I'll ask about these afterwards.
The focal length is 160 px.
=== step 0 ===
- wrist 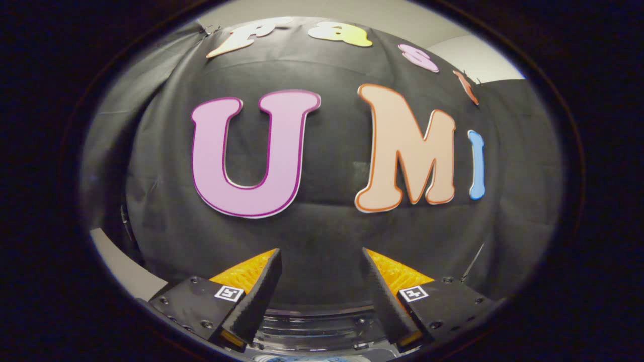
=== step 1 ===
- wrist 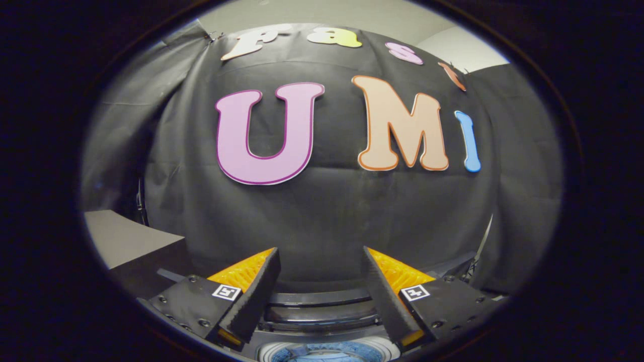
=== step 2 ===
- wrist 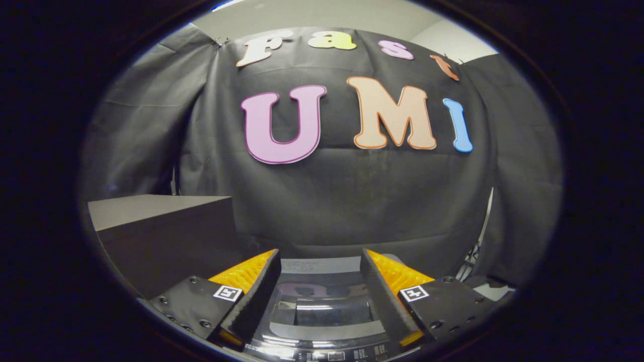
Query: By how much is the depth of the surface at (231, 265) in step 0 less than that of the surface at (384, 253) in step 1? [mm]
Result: 77 mm
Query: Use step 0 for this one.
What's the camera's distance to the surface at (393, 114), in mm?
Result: roughly 275 mm
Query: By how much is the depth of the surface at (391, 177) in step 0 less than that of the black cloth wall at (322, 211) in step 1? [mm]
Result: 89 mm
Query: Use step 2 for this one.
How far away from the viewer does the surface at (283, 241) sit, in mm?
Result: roughly 548 mm
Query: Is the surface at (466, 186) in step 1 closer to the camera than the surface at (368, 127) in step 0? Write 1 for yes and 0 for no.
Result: 0
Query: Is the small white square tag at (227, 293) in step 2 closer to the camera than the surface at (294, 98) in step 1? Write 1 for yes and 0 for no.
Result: 1
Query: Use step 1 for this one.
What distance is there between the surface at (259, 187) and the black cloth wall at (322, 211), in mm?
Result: roughly 162 mm
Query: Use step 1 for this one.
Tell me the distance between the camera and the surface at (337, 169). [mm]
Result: roughly 365 mm
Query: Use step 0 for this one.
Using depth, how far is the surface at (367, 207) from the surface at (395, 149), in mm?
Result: roughly 135 mm
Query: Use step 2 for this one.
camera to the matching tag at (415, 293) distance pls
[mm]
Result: roughly 60 mm
